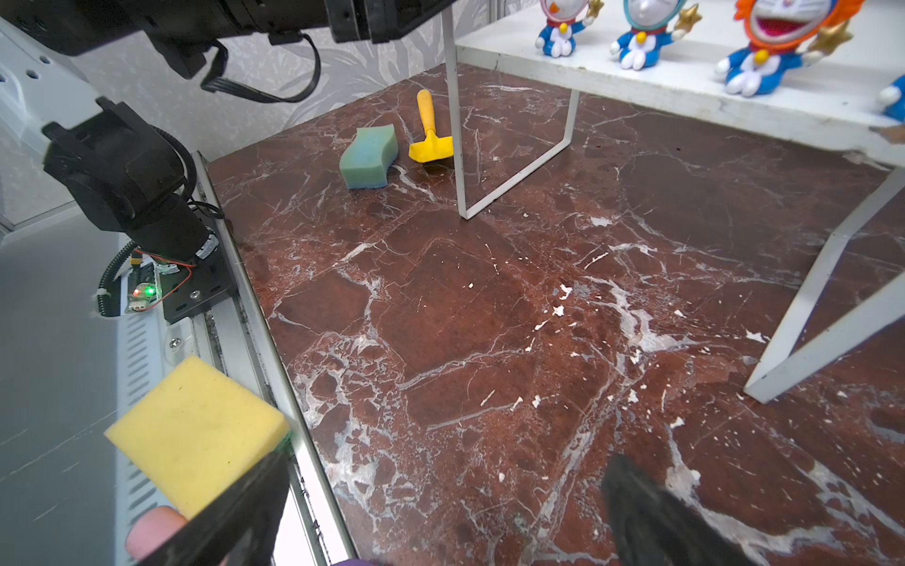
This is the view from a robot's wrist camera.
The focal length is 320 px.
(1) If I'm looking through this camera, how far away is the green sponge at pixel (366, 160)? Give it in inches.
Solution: 16.8
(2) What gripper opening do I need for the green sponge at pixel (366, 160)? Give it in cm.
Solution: 8.4
